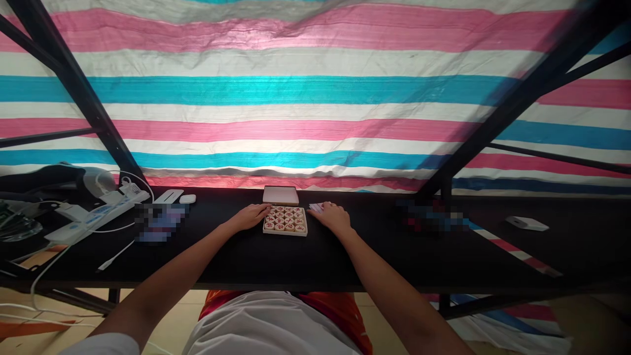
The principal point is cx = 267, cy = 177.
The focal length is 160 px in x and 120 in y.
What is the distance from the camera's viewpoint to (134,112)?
444 mm

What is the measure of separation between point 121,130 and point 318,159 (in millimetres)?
647

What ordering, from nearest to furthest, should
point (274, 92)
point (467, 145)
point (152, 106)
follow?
point (274, 92)
point (152, 106)
point (467, 145)

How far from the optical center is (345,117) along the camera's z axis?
0.439m

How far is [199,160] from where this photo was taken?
54.0 cm

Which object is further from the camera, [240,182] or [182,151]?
[240,182]

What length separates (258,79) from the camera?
0.351m

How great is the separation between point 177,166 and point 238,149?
24.9cm

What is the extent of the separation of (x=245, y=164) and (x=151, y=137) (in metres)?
0.306

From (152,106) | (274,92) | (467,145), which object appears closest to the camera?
(274,92)

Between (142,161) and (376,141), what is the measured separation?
79.3 cm

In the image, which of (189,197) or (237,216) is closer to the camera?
(237,216)

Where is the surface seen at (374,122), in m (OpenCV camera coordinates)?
(0.323, -0.222, 0.474)

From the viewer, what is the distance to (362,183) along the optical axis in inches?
24.29

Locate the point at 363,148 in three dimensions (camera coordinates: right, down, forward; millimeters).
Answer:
(308, -128, 506)

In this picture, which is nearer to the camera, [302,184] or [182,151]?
[182,151]

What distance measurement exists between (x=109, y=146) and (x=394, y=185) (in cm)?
103.8

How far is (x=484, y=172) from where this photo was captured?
2.005 feet

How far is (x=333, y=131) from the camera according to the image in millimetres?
469

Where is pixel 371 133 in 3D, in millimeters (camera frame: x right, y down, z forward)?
(320, -184, 484)

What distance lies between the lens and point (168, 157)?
528mm

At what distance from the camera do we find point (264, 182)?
620 mm

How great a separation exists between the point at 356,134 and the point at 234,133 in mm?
381
